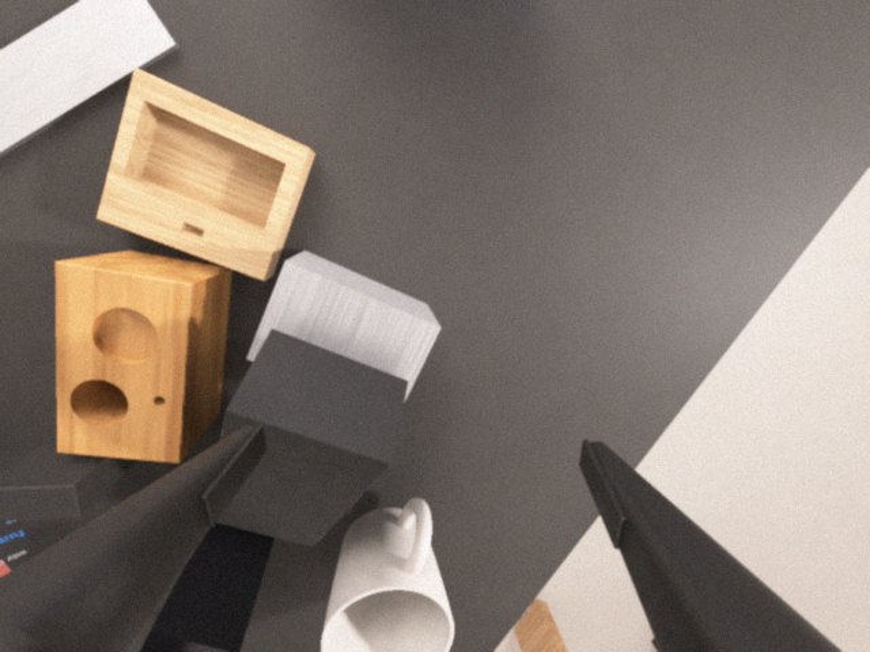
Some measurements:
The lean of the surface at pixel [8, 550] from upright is 0 degrees.
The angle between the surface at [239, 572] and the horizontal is 90 degrees.
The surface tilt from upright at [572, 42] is 90 degrees.
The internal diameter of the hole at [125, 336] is 1 in.
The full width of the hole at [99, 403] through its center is 1 in.
